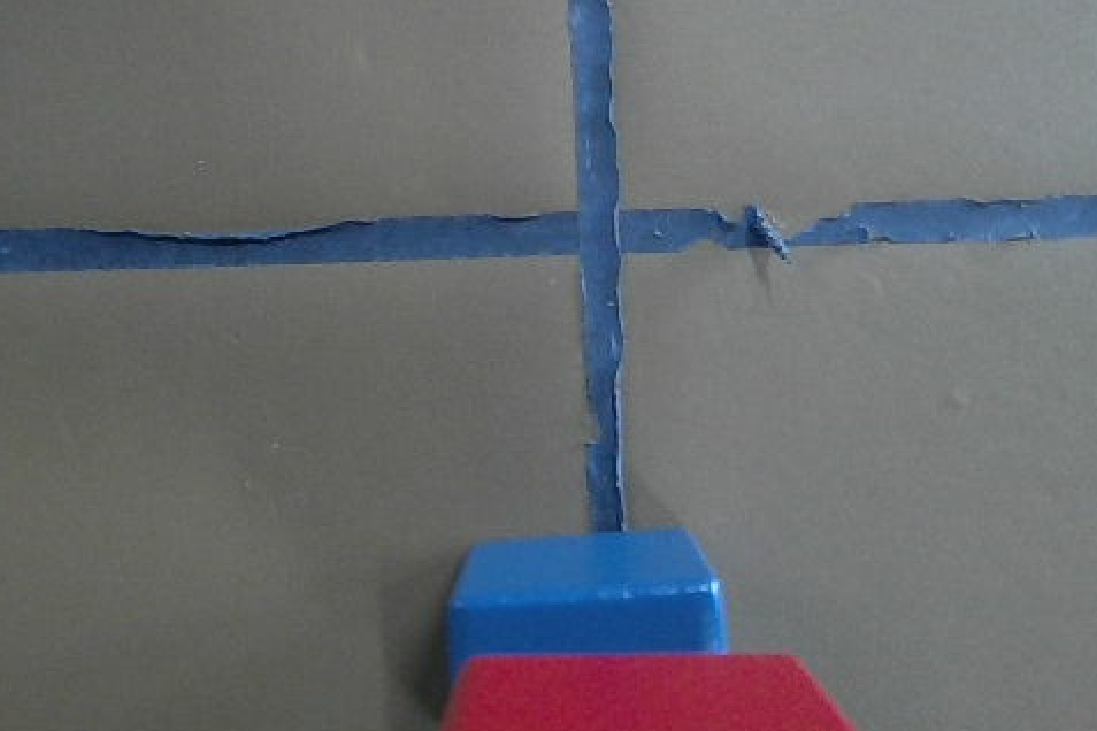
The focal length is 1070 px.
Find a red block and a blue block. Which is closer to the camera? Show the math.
Red block: pixel (578, 716), depth: about 14.1 cm
Blue block: pixel (619, 589), depth: about 19.3 cm
Comparison: 14.1 < 19.3
Answer: red block
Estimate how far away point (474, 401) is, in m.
0.242
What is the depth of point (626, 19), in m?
0.250
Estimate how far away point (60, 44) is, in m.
0.246
